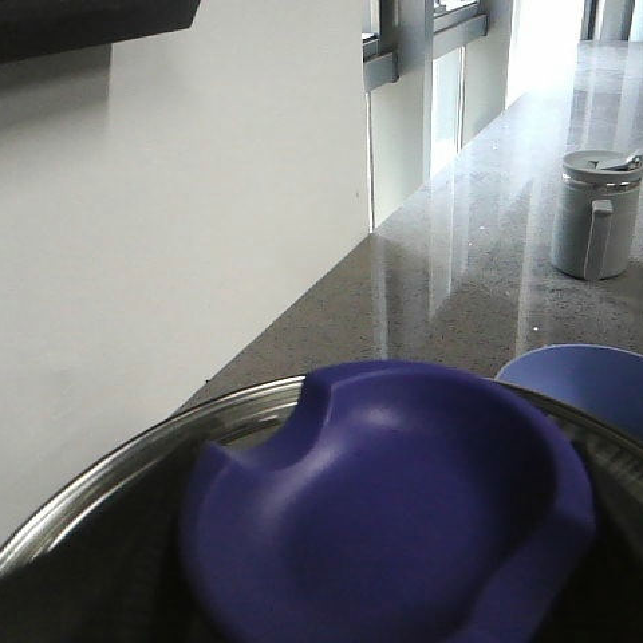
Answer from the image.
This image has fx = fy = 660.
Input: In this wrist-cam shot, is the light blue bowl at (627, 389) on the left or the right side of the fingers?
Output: right
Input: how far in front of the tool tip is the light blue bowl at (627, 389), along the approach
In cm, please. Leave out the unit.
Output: 34.7
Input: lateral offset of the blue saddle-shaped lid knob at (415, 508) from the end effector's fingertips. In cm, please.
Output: right by 0.5
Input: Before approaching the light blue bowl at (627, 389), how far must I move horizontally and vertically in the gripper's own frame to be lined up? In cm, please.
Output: right by 19.1; down by 17.2
